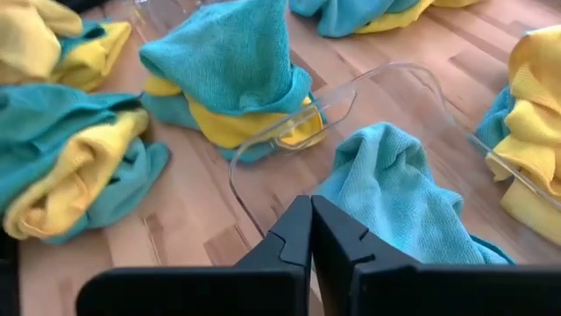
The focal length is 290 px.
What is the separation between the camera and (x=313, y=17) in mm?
431

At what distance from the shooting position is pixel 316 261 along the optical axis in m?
0.09

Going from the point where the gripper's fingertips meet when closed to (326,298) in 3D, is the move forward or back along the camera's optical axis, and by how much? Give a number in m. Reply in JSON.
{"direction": "back", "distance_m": 0.027}

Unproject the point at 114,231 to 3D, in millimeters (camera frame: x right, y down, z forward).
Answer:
(-185, 78, 307)

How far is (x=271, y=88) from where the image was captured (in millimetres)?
266

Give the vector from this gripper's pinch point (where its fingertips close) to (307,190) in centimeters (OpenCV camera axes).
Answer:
(1.2, 1.4, 18.7)

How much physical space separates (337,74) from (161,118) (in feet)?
0.76

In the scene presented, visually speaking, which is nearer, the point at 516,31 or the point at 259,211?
the point at 259,211

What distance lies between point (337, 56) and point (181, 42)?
19.9cm

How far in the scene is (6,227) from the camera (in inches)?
10.74

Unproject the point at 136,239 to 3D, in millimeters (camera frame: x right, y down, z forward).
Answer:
(-157, 84, 298)

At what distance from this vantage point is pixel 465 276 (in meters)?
0.04

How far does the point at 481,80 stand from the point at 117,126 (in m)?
0.42

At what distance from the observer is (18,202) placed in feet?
0.89

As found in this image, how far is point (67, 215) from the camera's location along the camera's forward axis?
10.66 inches

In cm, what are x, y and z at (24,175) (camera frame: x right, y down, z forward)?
(-25.5, 1.6, 27.5)

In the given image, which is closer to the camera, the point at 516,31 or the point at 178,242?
the point at 178,242

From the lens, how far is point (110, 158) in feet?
0.94

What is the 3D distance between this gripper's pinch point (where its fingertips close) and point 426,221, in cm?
14.1

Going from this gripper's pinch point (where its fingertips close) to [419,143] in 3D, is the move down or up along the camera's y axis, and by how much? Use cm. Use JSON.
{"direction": "up", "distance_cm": 3.1}

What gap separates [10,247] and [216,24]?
327mm

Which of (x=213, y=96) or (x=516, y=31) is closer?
(x=213, y=96)

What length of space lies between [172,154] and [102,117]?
0.09 meters

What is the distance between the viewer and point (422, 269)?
36 millimetres

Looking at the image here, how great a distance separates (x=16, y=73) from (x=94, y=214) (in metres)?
0.22
